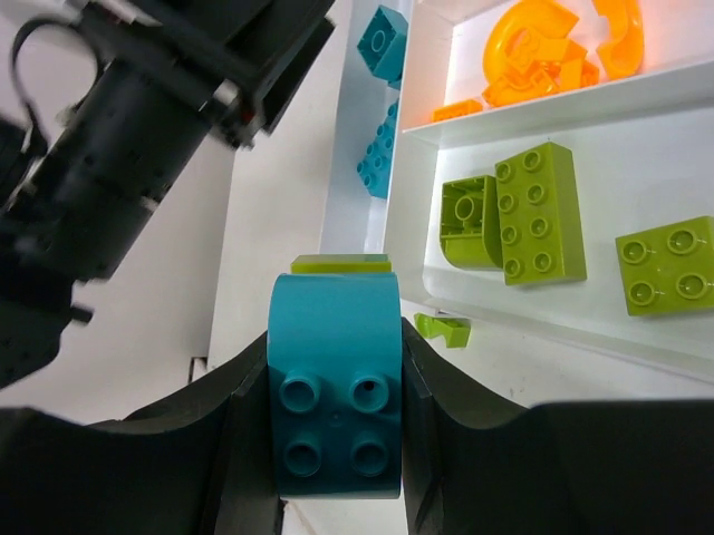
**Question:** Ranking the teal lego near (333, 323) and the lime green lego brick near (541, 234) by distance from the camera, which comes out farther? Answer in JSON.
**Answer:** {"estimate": "lime green lego brick"}

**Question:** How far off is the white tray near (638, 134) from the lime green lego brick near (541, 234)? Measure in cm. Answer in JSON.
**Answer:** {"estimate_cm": 5.7}

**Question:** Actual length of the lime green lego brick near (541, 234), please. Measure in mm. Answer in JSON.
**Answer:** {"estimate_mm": 62}

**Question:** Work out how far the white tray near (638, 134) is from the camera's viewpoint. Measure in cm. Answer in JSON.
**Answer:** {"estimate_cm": 18.5}

